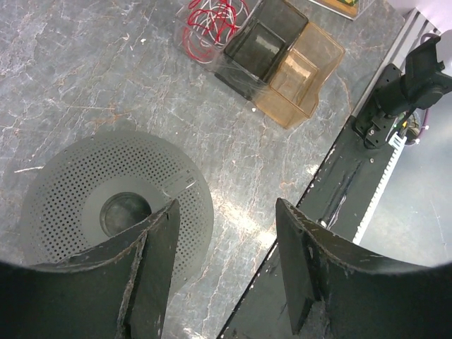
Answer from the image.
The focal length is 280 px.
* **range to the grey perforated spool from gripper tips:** 212mm
